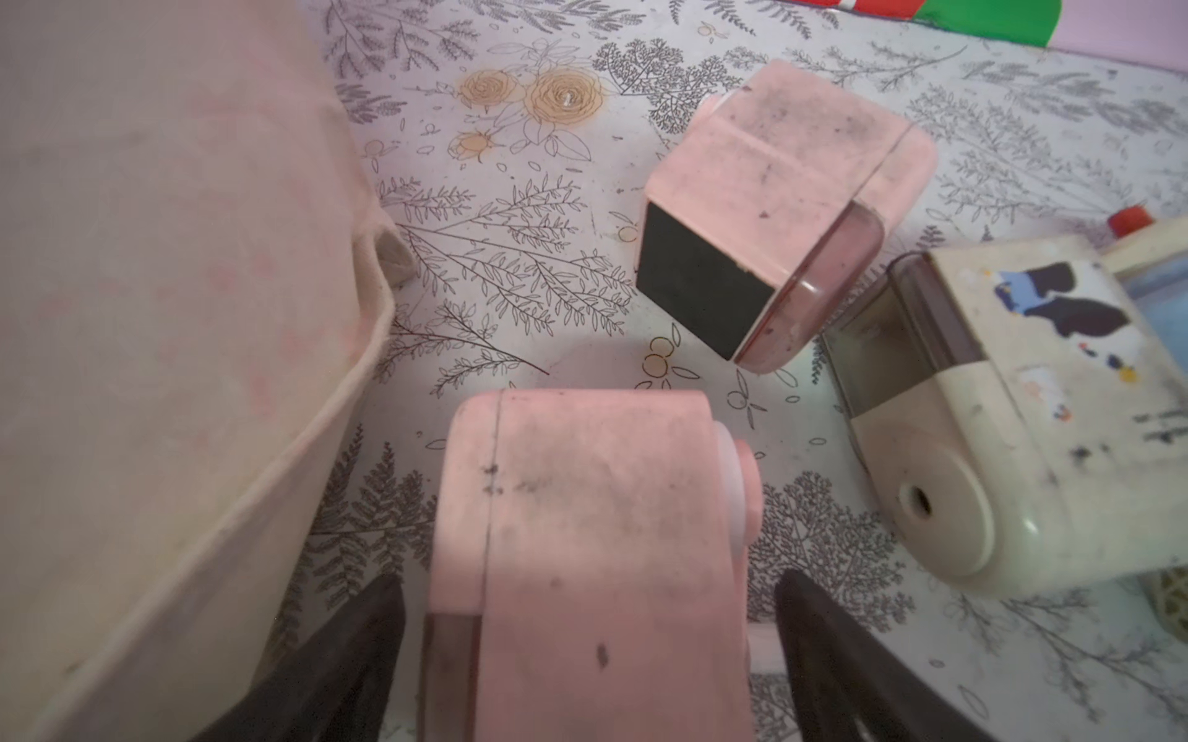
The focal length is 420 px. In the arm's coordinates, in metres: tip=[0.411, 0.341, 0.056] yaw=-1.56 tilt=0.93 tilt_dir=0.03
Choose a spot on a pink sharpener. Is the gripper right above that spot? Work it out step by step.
Pink sharpener: pixel (592, 514)
Going straight down, the gripper lands at: (589, 602)
Error right in the image ~ 0.000 m
Error up in the image ~ 0.016 m
Image right, in the arm's axes = (cos(yaw), sin(yaw)) = (cos(-1.56), sin(-1.56)) = (0.011, -1.000)
Image up, in the arm's axes = (-sin(yaw), cos(yaw)) = (1.000, 0.011)
Move = error right * image right + error up * image up = 0.000 * (0.011, -1.000) + 0.016 * (1.000, 0.011) = (0.016, 0.000) m
New position = tip + move = (0.411, 0.341) + (0.016, 0.000) = (0.427, 0.341) m
Distance to move = sqrt(0.016**2 + 0.000**2) = 0.016 m
Lined up (within 0.02 m)? 0.016 < 0.02, so yes
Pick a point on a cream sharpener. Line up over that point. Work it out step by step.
Cream sharpener: pixel (964, 450)
Going straight down, the gripper lands at: (589, 602)
Error right in the image ~ 0.093 m
Error up in the image ~ 0.033 m
Image right, in the arm's axes = (cos(yaw), sin(yaw)) = (cos(-1.56), sin(-1.56)) = (0.011, -1.000)
Image up, in the arm's axes = (-sin(yaw), cos(yaw)) = (1.000, 0.011)
Move = error right * image right + error up * image up = 0.093 * (0.011, -1.000) + 0.033 * (1.000, 0.011) = (0.034, -0.093) m
New position = tip + move = (0.411, 0.341) + (0.034, -0.093) = (0.445, 0.248) m
Distance to move = sqrt(0.034**2 + (-0.093)**2) = 0.099 m
Lined up to begin with (within 0.02 m)? 0.099 >= 0.02, so no
